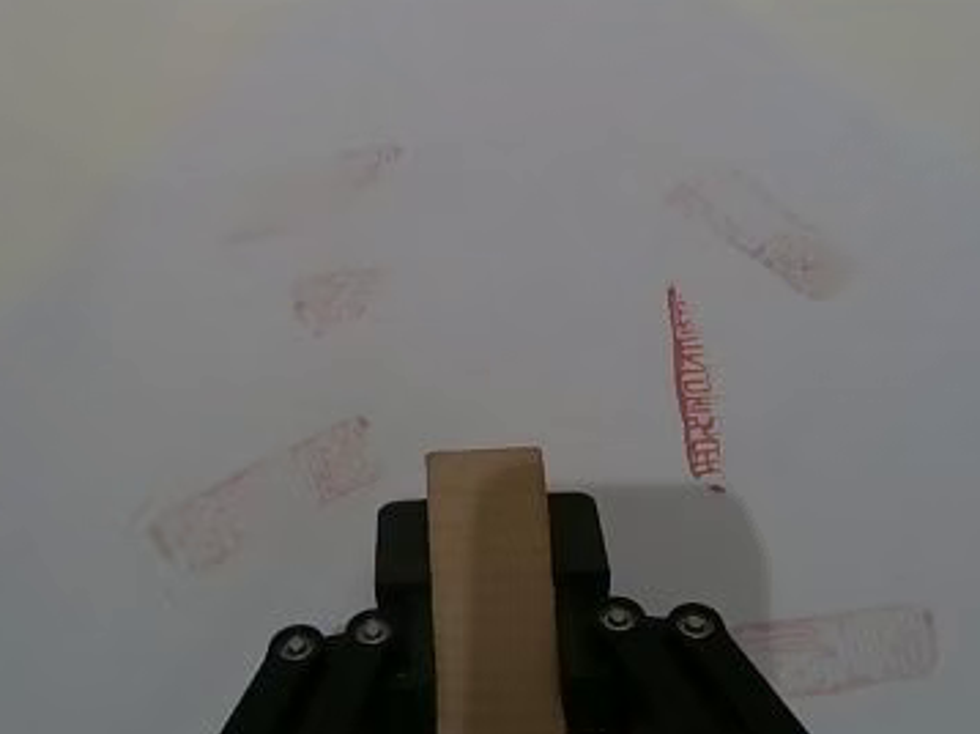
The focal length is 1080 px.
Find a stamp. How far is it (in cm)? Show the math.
Location: (860, 647)
Opposite edges: (831, 615), (841, 691)
Size in pixels = √((841 − 831)² + (691 − 615)²) = 77 px
True size ≈ 1.1 cm
Distance from the camera = focal length × true size ÷ size in pixels = 1080 × 1.1 ÷ 77 = 15.4 cm
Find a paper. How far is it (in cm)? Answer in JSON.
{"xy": [521, 195], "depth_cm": 19.3}
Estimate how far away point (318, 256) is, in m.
0.191
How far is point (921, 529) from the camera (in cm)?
17.4
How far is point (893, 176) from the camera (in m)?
0.191
